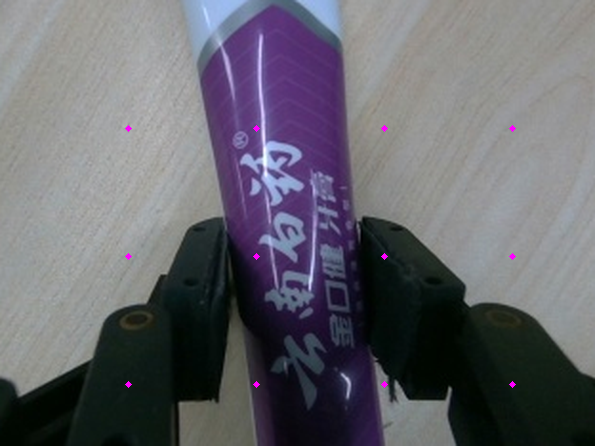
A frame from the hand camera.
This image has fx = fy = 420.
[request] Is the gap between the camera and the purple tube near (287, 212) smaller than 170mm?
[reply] yes
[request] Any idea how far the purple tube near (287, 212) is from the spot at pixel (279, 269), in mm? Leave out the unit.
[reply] 11
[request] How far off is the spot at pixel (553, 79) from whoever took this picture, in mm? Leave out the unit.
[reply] 119
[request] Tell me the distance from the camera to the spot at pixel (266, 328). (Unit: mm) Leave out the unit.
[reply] 79
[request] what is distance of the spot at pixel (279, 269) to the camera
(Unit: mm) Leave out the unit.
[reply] 78
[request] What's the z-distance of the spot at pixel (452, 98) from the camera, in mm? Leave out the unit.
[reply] 116
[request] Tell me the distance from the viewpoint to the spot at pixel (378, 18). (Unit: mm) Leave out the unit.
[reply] 113
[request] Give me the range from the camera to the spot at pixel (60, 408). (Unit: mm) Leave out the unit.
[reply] 59
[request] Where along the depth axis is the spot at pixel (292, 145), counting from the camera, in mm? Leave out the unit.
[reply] 77
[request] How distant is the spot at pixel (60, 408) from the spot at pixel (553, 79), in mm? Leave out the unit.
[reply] 139
